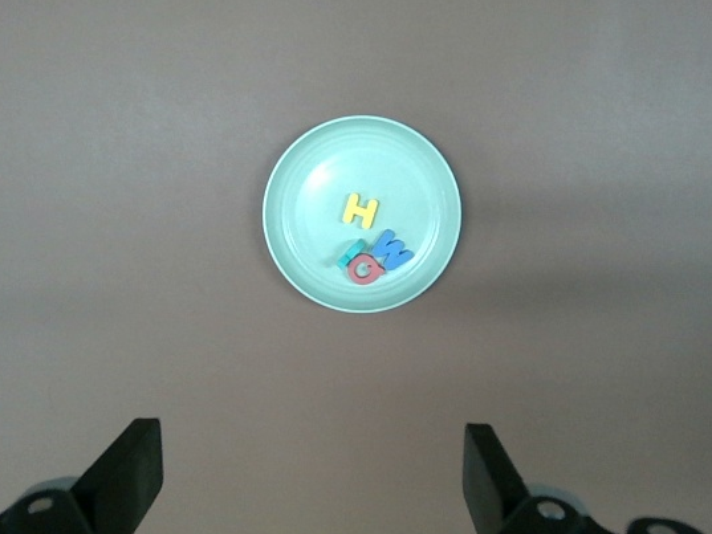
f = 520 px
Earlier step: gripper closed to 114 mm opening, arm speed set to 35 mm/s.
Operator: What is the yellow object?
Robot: It is a toy letter H.
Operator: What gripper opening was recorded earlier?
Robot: 114 mm
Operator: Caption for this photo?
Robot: Colorful toy letters on a plate
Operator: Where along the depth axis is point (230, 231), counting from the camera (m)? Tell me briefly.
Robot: 0.544 m.
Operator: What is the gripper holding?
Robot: Nothing
